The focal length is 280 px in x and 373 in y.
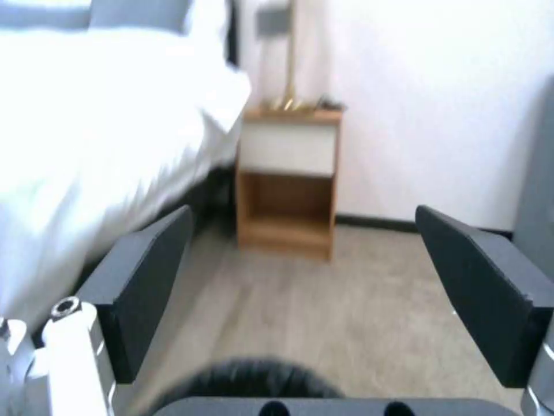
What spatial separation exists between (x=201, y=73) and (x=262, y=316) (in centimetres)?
57.8

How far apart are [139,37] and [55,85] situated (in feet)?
1.639

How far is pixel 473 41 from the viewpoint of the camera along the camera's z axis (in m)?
1.156

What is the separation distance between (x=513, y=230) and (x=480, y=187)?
8.24 inches

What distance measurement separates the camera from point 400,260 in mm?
1175

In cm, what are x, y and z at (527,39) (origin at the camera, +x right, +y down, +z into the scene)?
(98.9, -51.2, 112.0)

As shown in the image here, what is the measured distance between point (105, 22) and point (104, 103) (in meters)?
0.655

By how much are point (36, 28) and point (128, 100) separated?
86.0cm

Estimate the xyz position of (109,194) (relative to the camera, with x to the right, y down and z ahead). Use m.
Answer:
(-0.290, -0.021, 0.479)

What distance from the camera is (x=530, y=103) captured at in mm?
1169

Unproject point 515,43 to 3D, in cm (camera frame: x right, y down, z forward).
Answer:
(95.0, -50.4, 113.1)

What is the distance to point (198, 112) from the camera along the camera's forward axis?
0.809 m

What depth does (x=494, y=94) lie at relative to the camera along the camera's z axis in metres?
1.185

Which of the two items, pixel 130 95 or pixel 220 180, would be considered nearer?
pixel 130 95

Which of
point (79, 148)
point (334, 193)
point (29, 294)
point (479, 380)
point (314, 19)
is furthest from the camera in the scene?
point (314, 19)

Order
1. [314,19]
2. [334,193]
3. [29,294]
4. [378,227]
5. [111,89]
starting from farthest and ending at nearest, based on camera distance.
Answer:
[378,227] > [314,19] > [334,193] > [111,89] > [29,294]

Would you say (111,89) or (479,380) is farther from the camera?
(479,380)

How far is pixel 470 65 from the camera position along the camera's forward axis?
3.863 ft

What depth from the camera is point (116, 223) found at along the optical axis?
0.502 metres

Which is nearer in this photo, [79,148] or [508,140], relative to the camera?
[79,148]

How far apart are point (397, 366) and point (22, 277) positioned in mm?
783

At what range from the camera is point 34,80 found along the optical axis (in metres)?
0.396

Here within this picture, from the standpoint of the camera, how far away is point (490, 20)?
1128 mm
